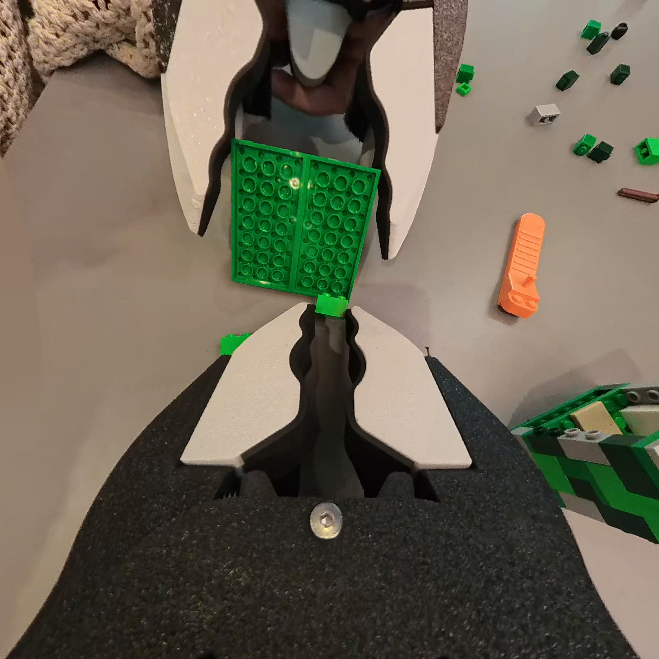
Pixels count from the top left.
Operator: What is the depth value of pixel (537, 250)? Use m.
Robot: 0.167 m
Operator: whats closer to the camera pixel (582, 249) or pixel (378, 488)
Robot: pixel (378, 488)
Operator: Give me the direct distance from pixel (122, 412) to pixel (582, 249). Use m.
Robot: 0.279 m
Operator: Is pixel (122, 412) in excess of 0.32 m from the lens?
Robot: no
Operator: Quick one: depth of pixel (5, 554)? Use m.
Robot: 0.113 m
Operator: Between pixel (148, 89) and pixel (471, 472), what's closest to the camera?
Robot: pixel (471, 472)
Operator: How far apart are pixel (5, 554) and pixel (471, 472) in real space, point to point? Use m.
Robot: 0.183 m
